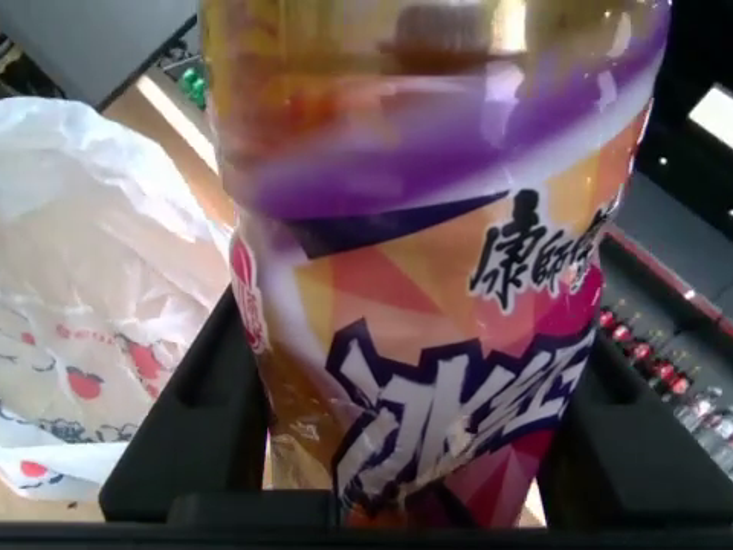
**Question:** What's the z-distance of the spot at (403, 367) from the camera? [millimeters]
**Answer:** 69 millimeters

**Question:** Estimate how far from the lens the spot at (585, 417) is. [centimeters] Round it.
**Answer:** 8 centimeters

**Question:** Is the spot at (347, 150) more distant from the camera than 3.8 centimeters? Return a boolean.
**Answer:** true

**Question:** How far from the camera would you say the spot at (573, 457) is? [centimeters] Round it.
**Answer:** 8 centimeters

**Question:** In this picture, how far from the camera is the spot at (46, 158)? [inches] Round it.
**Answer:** 16 inches

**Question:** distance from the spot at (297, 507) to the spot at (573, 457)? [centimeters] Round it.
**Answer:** 5 centimeters

